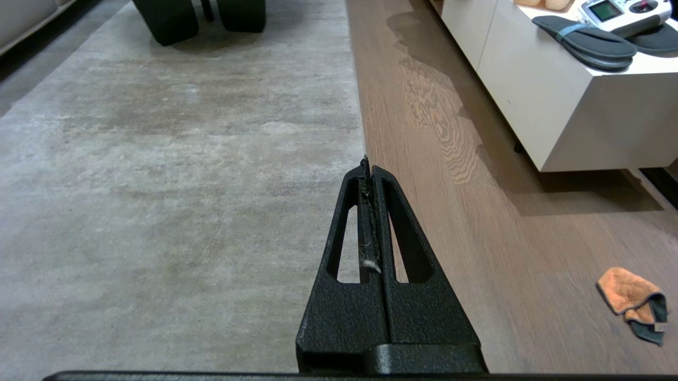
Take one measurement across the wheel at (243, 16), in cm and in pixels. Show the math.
Physical size ≈ 24.5 cm
Edge pixels: (220, 16), (265, 16)
Size in pixels = 265 − 220 = 45 px
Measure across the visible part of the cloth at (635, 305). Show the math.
Physical size ≈ 9.8 cm
Edge pixels: (624, 317), (656, 286)
Size in pixels = √((656 − 624)² + (317 − 286)²) = 45 px
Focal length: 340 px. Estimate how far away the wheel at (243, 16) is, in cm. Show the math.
Distance = focal length × physical size / size in pixels = 340 × 24.5 / 45 = 185.1 cm
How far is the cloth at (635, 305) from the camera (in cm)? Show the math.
Distance = focal length × physical size / size in pixels = 340 × 9.8 / 45 = 74.0 cm
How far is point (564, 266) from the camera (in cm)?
87.5
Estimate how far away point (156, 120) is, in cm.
133.5
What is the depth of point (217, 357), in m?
0.739
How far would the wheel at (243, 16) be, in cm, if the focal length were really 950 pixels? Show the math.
Distance = focal length × physical size / size in pixels = 950 × 24.5 / 45 = 517.2 cm
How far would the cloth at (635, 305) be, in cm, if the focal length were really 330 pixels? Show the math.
Distance = focal length × physical size / size in pixels = 330 × 9.8 / 45 = 71.9 cm
